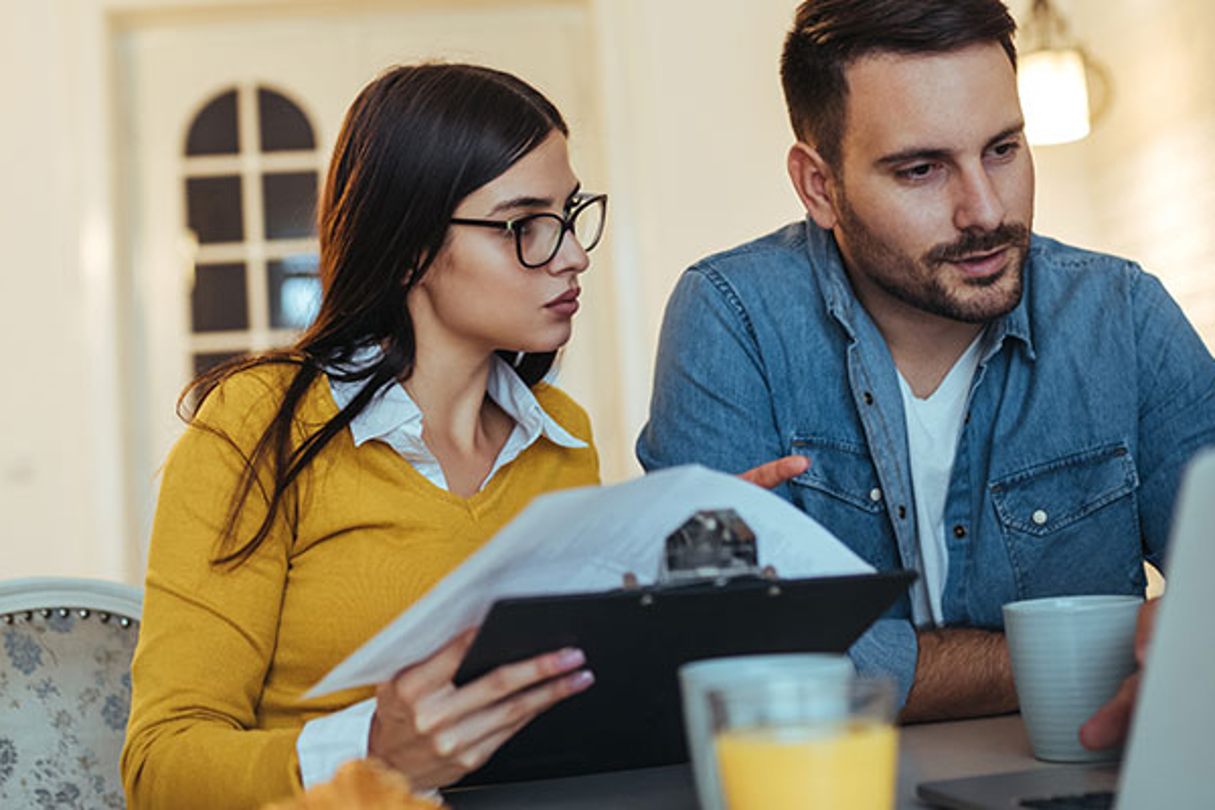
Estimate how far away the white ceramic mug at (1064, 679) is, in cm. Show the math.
Endpoints: (1073, 596), (1073, 764)
Physical span ≈ 10.7 cm
Span in the image = 764 - 596 = 168 px
Focal length ≈ 1450 px
Depth = focal length × physical span / span in the image = 1450 × 10.7 / 168 = 92.4 cm
